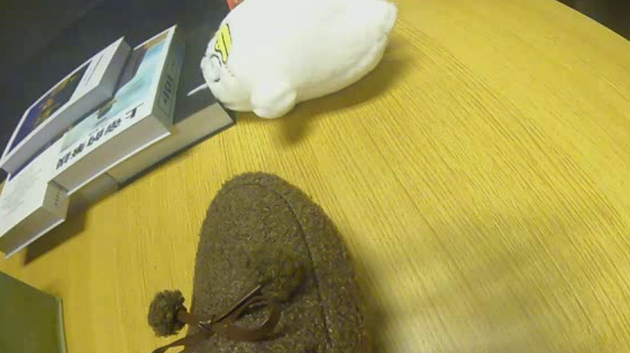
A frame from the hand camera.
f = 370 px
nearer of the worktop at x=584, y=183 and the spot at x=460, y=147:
The worktop at x=584, y=183.
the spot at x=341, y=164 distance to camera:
29.9 centimetres.
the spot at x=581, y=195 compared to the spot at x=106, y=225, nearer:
The spot at x=581, y=195.
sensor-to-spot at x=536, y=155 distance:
24.0 centimetres.
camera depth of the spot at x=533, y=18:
34.9 centimetres.
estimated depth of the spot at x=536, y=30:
33.2 centimetres.
